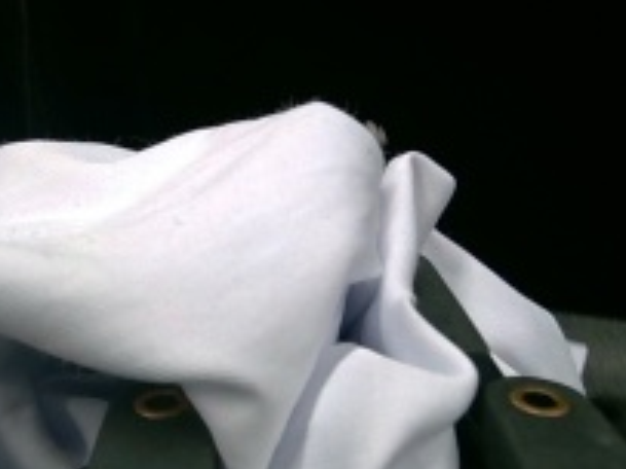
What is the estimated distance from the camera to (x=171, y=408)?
0.073 metres

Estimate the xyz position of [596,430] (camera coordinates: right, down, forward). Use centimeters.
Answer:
(2.8, 2.0, 7.0)

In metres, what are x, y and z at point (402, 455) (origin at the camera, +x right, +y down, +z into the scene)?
(0.010, 0.024, 0.073)

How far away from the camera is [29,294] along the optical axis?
0.243 ft

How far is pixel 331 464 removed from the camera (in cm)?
7.1

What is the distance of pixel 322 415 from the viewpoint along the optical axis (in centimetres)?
7.4

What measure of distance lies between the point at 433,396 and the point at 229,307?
0.025 meters

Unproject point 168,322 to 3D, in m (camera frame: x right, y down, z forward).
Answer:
(-0.017, 0.010, 0.075)

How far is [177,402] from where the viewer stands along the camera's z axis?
0.075 metres

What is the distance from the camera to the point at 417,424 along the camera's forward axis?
7.4 centimetres

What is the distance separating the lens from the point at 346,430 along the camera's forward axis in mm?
73

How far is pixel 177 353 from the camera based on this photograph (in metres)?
0.073

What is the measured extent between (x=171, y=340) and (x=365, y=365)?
0.023 meters

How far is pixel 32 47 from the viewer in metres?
1.386
